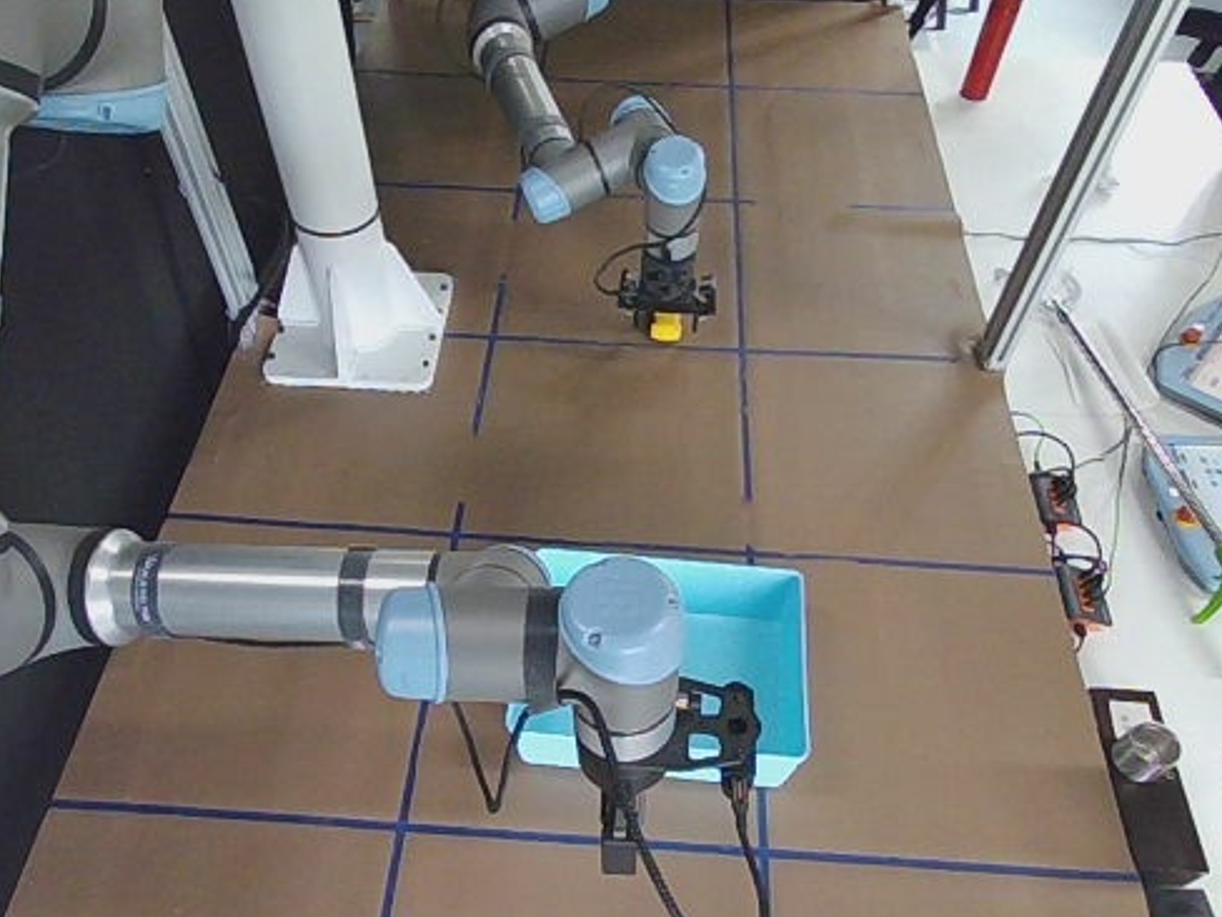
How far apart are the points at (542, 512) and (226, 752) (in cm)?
50.3
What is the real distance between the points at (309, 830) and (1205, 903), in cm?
101.4
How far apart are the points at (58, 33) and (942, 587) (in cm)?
108.4
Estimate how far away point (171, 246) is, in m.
1.413
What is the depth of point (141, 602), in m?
0.717
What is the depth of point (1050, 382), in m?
1.565
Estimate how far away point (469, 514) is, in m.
1.267
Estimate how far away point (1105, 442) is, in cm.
149.3
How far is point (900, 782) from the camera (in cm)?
105.4
